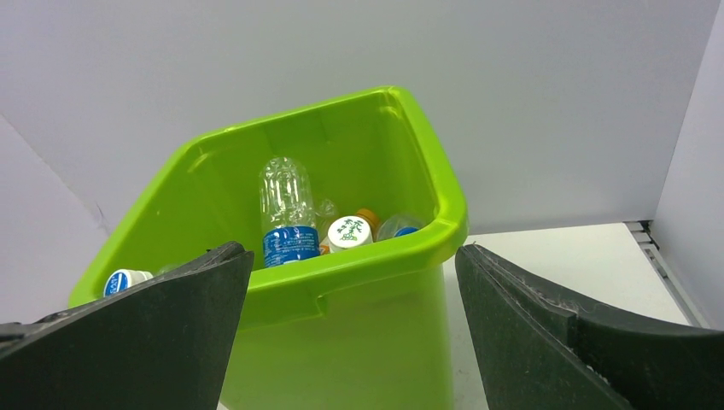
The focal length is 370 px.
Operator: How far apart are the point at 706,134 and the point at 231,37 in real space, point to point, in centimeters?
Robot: About 72.3 cm.
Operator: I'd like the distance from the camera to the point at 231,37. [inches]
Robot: About 23.0 in.
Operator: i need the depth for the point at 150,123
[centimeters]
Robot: About 70.3 cm.
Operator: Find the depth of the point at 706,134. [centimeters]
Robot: About 52.6 cm.
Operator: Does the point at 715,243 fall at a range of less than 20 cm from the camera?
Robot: No.
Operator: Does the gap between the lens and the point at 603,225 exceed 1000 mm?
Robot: No.
